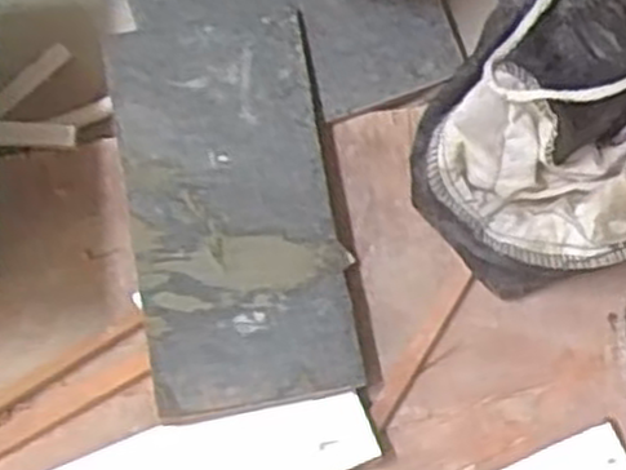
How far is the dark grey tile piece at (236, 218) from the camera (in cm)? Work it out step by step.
Edge pixels: (207, 26), (264, 407)
True size ~ 18.6 cm
Apparent size = sqrt((264 - 207)**2 + (407 - 26)**2) = 385 px
Focal length ~ 960 px
Distance = focal length * true size / apparent size = 960 * 18.6 / 385 = 46.4 cm
